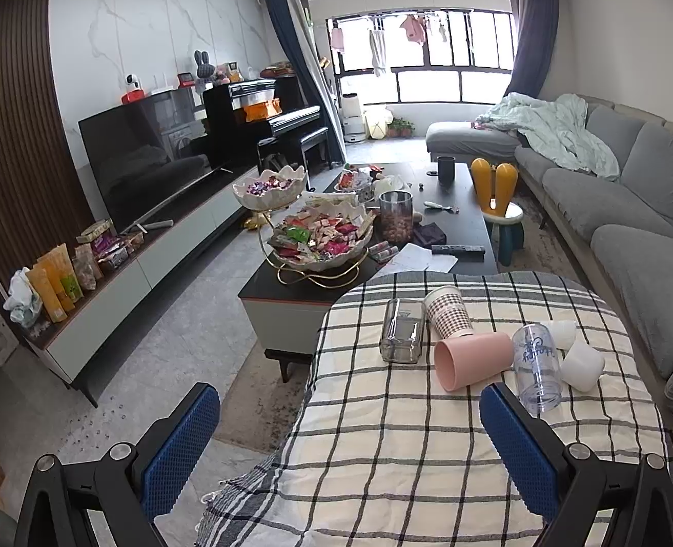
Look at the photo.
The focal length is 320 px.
Give me the depth of the spot at (457, 507).
0.9 feet
Depth of the spot at (520, 267) from the viewer?
4.5 feet
For this image, determine the depth of the spot at (571, 164).
4.6 feet
What's the camera depth reading for the spot at (569, 148)?
5.1 feet
depth of the spot at (433, 199)
4.0 feet
From where this photo was taken, how far away is the spot at (570, 275)?
4.2 feet
Can you measure the spot at (570, 275) to the spot at (433, 199)?
2.8 feet
